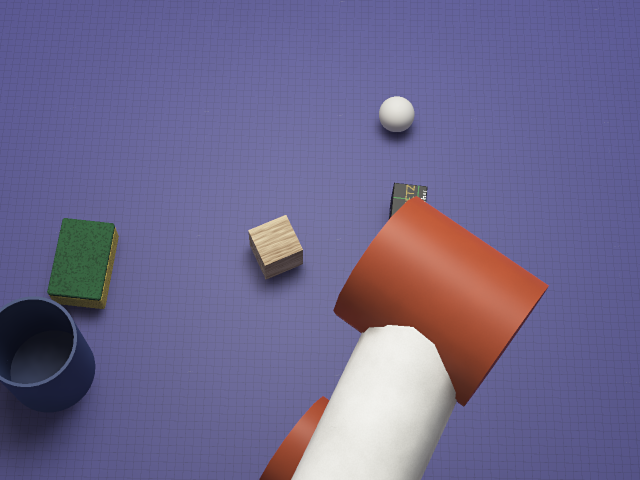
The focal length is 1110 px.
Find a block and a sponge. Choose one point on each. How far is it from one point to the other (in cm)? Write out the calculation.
Block: at (276, 247), depth ≈ 115.5 cm
Sponge: at (83, 263), depth ≈ 115.3 cm
Offset in the image plane ≈ 20.0 cm
Depth offset = 115.5 - 115.3 = 0.2 cm
Distance = sqrt(offset in the image plane^2 + depth offset^2) = sqrt(20.0^2 + 0.2^2) = 20.0 cm
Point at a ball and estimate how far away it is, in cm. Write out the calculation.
Pixel: (396, 114)
Edges: (379, 114), (414, 114)
Span in pixels = 414 - 379 = 35 px
True span ≈ 3.9 cm
Depth = focal length * true span / span in pixels = 1110 * 3.9 / 35 = 123.7 cm
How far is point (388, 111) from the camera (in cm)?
122.5
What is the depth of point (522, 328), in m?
1.17
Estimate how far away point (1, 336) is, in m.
1.09
